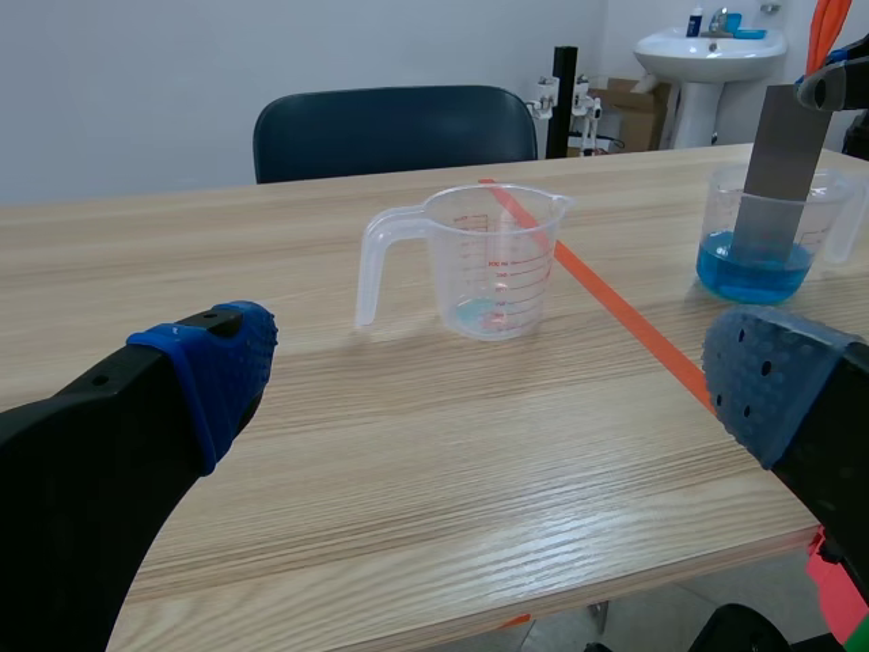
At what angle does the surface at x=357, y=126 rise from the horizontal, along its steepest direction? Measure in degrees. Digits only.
65
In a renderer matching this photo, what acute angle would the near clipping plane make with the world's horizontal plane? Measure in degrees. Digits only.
58
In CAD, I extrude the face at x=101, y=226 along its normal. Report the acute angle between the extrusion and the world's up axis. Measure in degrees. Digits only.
0
